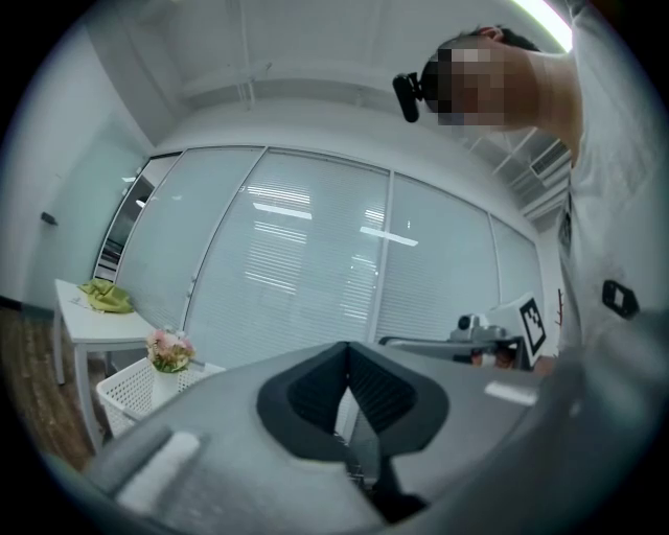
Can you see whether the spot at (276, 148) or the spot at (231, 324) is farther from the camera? the spot at (276, 148)
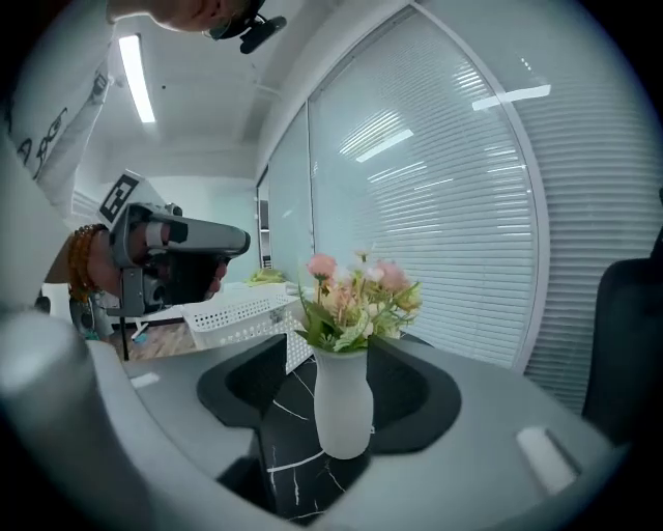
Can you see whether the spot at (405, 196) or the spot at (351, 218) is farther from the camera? the spot at (351, 218)
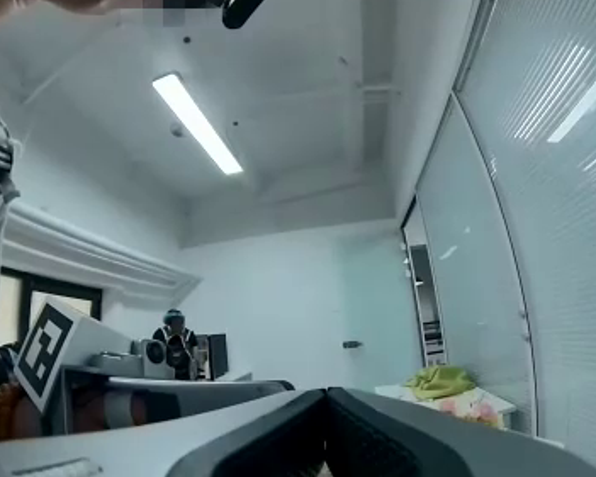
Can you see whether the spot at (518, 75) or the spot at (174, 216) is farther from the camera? the spot at (174, 216)
